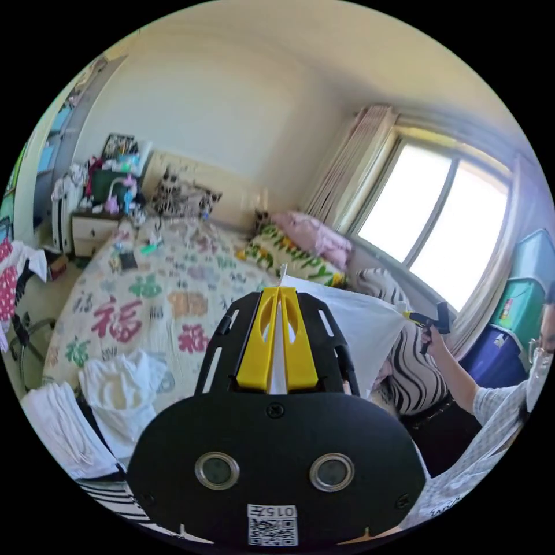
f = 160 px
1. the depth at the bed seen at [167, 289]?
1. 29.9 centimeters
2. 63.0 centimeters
2. 63.0 centimeters
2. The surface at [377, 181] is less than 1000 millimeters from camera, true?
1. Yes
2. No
2. No
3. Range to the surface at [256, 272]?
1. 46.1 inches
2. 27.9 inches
1. 46.1 inches
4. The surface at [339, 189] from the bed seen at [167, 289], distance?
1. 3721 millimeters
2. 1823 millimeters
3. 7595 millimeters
2. 1823 millimeters
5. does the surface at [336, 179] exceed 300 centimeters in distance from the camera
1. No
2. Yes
1. No
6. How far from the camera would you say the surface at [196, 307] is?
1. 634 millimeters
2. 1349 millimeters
1. 634 millimeters
